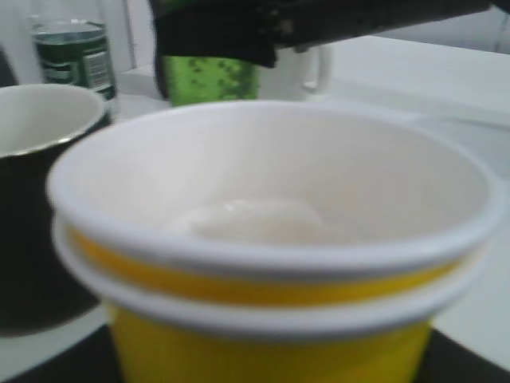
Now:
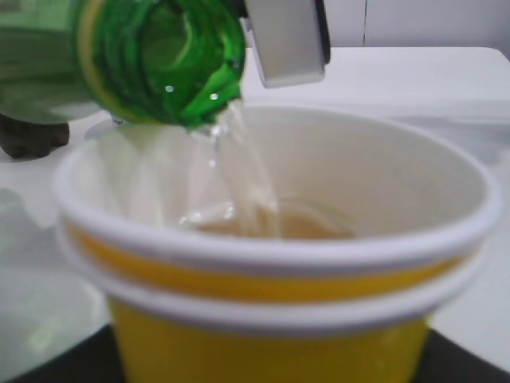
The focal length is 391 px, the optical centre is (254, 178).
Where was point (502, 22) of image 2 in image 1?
out of view
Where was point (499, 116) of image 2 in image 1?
out of view
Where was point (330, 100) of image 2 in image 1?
[450, 96]
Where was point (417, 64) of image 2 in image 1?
out of view
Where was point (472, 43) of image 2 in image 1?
out of view
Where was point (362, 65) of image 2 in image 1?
[491, 70]
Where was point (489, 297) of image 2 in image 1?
out of view
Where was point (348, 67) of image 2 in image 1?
[475, 69]
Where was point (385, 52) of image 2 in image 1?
out of view
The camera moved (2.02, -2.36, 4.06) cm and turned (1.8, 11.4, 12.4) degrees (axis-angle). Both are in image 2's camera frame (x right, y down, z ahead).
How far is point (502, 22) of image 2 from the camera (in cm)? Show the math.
In image 1: out of view, so can't triangulate
Depth by eye: about 56.0 cm
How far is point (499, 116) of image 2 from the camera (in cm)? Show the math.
In image 1: out of view, so can't triangulate
Depth by eye: about 35.3 cm
